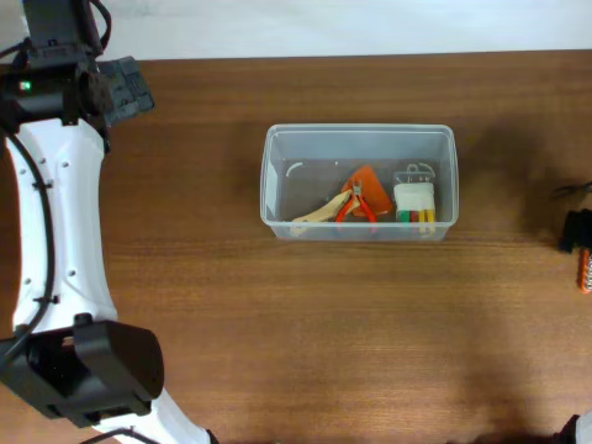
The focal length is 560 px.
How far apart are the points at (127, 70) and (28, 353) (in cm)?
37.5
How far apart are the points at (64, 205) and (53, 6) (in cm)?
20.3
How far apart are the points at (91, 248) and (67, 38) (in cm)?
21.0
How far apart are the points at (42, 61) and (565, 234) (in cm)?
72.8
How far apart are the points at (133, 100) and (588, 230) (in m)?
0.66
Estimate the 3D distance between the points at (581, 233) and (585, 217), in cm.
2.8
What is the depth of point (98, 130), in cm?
51.4
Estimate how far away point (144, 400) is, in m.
0.49
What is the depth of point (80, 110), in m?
0.48
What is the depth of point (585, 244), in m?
0.85
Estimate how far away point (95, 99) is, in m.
0.51
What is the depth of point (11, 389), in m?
0.44
